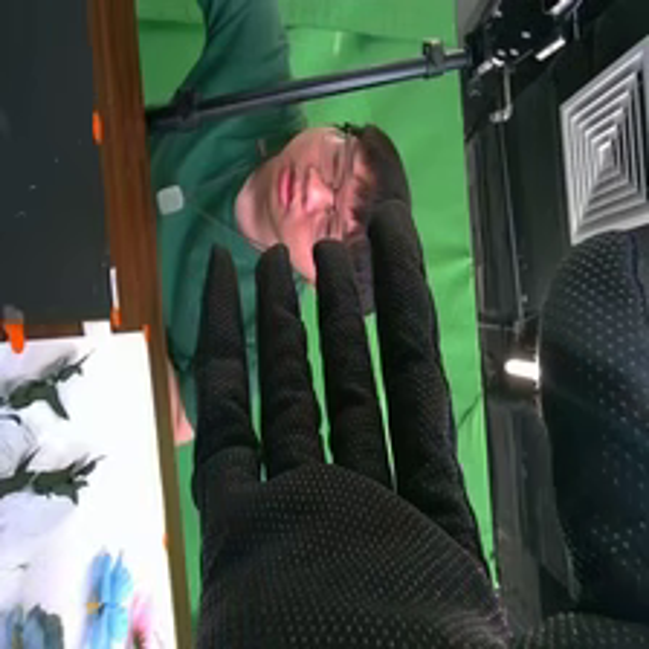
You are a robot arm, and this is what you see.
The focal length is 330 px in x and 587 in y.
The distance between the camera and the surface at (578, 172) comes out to 1.7m.
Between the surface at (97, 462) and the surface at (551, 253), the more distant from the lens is the surface at (551, 253).
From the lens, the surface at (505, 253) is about 2.5m away.
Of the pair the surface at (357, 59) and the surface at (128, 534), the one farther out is the surface at (357, 59).
